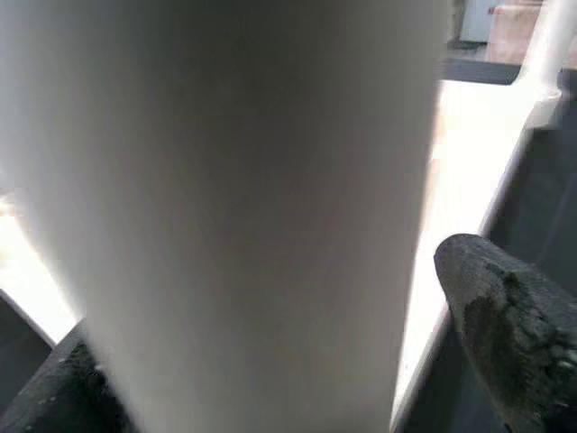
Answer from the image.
measured distance the surface at x=500, y=255 to the surface at x=116, y=150: 8 centimetres.
distance camera to the surface at x=116, y=150: 6 centimetres.
depth at the surface at x=317, y=163: 6 centimetres.
